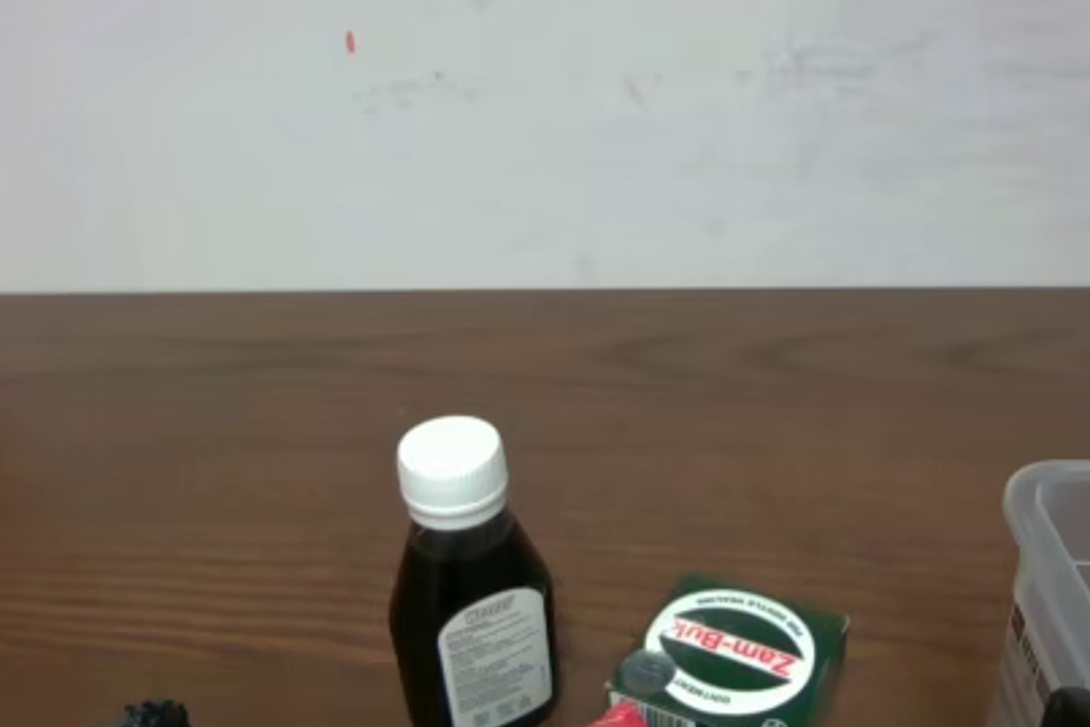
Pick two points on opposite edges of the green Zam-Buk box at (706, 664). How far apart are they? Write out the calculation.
Physical span ≈ 6.2 cm
Edges: (641, 639), (822, 711)
Span in the image = √((822 - 641)² + (711 - 639)²) = 195 px
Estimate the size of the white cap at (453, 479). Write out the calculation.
Physical span ≈ 3.3 cm
Edges: (453, 417), (453, 528)
Span in the image = 528 - 417 = 111 px
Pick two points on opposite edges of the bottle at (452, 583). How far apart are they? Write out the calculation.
Physical span ≈ 4.7 cm
Edges: (396, 587), (550, 577)
Span in the image = √((550 - 396)² + (587 - 577)²) = 154 px
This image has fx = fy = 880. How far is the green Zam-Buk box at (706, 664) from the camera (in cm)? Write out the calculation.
Depth = focal length · physical span / span in the image = 880 · 6.2 / 195 = 28.0 cm
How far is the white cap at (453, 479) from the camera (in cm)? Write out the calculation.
Depth = focal length · physical span / span in the image = 880 · 3.3 / 111 = 26.2 cm
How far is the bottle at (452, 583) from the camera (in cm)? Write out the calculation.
Depth = focal length · physical span / span in the image = 880 · 4.7 / 154 = 26.9 cm
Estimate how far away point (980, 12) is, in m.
0.506
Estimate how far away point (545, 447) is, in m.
0.449
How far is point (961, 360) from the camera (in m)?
0.512
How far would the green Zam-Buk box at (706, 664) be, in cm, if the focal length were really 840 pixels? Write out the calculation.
Depth = focal length · physical span / span in the image = 840 · 6.2 / 195 = 26.7 cm
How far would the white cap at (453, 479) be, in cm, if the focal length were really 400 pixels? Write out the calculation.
Depth = focal length · physical span / span in the image = 400 · 3.3 / 111 = 11.9 cm
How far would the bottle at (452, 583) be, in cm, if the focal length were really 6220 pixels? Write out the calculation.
Depth = focal length · physical span / span in the image = 6220 · 4.7 / 154 = 189.8 cm
